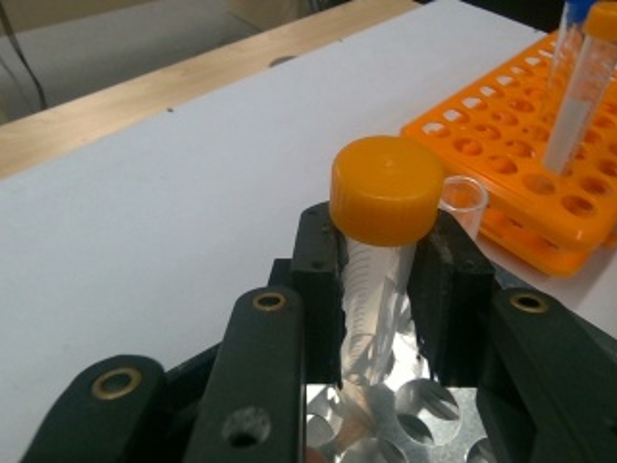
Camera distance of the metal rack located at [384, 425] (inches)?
approx. 3.7 inches
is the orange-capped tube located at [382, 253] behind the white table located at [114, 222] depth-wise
no
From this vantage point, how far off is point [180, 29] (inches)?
approx. 77.1 inches
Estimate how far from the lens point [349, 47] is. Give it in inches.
approx. 16.7 inches
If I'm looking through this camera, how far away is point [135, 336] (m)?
approx. 0.214 meters
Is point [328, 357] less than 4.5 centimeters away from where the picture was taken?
no
